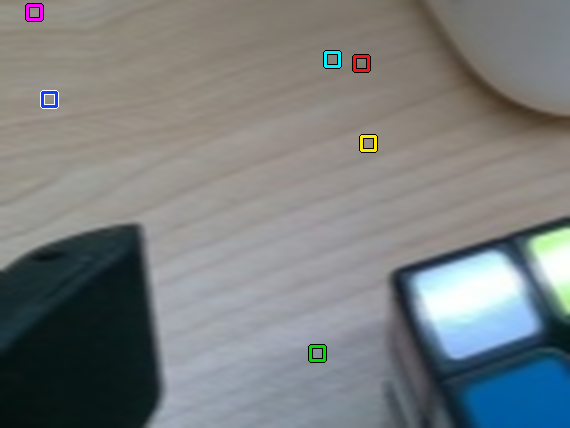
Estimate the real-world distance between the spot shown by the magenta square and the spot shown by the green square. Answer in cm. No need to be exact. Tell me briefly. Roughly 13 centimetres in a straight line.
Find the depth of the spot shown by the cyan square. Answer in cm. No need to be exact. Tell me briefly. 22 centimetres or so.
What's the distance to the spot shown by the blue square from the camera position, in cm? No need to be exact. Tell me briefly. Maybe 21 centimetres.
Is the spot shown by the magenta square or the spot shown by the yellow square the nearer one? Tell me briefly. The spot shown by the yellow square, I think.
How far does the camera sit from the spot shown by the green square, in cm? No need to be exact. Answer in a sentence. It's about 17 centimetres away.
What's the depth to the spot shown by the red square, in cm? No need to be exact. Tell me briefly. Maybe 21 centimetres.
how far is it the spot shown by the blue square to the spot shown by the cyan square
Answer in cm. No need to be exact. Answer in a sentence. I get 7 centimetres.
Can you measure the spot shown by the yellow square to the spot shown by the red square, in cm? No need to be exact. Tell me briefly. Estimated: 3 centimetres.
